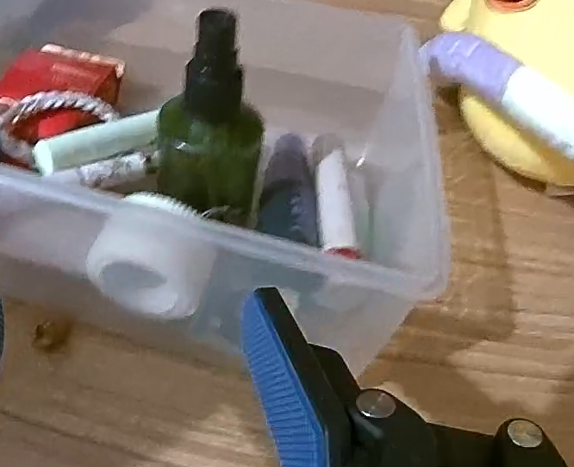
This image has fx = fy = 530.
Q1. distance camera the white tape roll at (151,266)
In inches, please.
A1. approximately 5.9 inches

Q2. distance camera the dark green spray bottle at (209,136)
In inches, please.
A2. approximately 7.5 inches

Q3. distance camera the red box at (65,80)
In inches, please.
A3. approximately 9.6 inches

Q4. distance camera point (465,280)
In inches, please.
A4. approximately 9.5 inches

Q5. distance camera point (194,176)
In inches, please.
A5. approximately 7.8 inches

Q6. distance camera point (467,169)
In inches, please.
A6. approximately 11.8 inches

